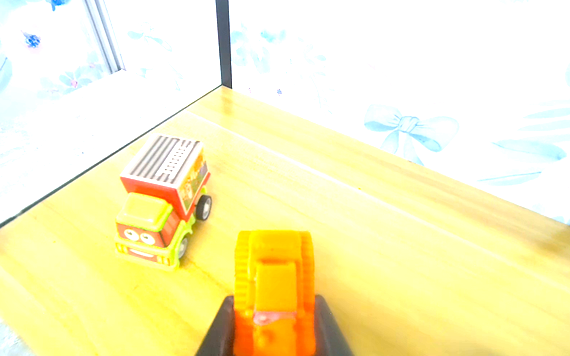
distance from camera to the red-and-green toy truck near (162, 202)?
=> roughly 10 cm
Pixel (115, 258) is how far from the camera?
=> roughly 11 cm
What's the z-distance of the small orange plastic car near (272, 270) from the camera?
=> roughly 7 cm
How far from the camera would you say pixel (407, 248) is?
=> roughly 14 cm
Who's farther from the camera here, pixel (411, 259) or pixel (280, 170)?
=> pixel (280, 170)
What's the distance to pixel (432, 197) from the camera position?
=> roughly 17 cm
